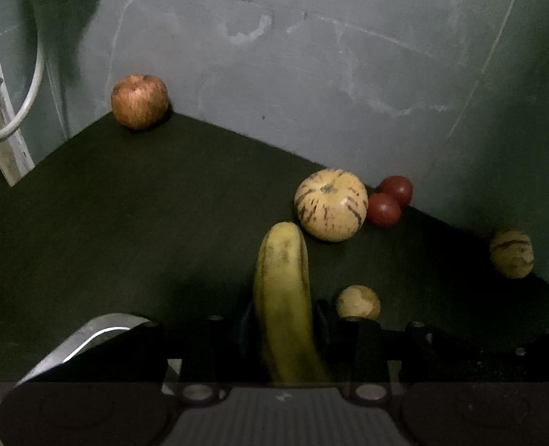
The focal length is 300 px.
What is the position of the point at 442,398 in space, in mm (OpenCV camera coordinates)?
(36, 38, 48)

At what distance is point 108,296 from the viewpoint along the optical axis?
17.3 centimetres

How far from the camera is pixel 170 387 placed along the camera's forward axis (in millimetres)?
59

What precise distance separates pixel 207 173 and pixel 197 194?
0.028 meters

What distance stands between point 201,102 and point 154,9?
12.6 cm

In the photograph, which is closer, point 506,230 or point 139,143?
point 506,230

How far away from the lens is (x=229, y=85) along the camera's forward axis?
0.901 feet

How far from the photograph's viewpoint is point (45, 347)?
139mm

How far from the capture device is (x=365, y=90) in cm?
22.4

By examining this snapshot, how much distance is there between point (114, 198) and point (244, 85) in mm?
162

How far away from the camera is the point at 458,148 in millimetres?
217

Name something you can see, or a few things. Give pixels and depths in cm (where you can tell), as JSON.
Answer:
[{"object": "black desk", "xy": [121, 229], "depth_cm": 20.8}, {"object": "white looped cable", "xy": [22, 110]}, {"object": "grey plastered wall", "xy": [341, 58], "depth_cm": 21.3}]

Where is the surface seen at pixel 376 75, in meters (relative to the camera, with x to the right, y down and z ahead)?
(0.082, -0.122, 0.210)

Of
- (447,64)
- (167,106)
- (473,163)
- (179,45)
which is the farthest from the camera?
(167,106)

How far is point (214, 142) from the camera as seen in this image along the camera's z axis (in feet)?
0.963

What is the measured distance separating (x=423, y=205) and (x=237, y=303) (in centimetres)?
20.8

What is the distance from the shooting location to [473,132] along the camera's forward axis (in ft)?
0.658

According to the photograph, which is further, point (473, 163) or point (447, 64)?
point (473, 163)
